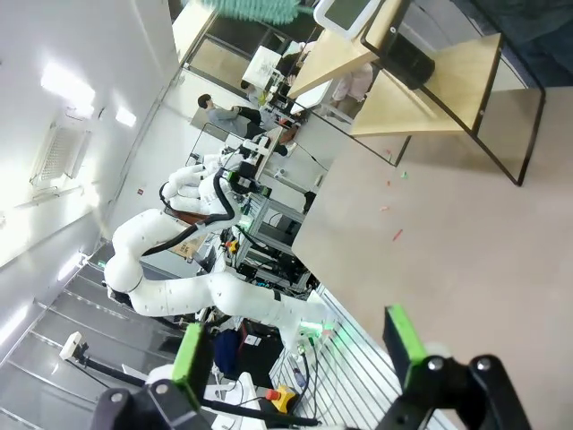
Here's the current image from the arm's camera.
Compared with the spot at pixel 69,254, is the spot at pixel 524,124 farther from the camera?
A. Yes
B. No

B

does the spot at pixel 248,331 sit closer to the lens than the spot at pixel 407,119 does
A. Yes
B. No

B

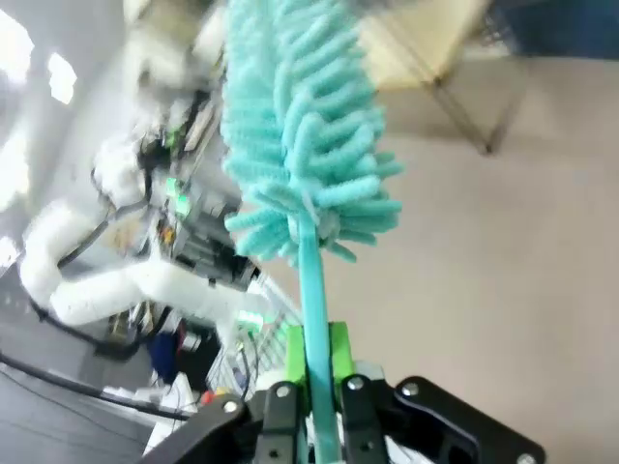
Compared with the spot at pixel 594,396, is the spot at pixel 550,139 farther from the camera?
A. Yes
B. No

A

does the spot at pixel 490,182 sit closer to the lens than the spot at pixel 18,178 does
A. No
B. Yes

B

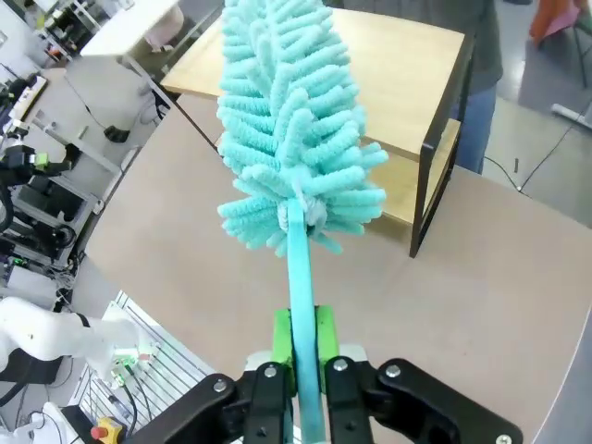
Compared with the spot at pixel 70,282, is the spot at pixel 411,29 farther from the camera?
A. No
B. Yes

A

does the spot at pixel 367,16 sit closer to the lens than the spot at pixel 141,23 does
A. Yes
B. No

A

